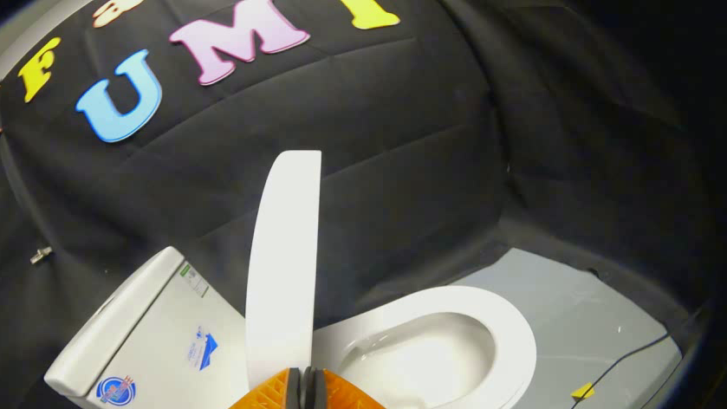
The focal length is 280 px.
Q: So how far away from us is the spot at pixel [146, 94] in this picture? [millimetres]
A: 641
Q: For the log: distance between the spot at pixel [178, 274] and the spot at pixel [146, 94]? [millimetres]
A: 693
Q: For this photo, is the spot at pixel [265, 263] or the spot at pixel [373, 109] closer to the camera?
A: spot at pixel [265, 263]
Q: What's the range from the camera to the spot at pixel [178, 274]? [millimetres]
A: 418
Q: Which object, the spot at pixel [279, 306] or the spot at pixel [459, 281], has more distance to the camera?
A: spot at pixel [459, 281]
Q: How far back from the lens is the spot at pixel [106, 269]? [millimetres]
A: 755
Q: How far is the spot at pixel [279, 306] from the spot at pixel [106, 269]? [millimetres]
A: 1157
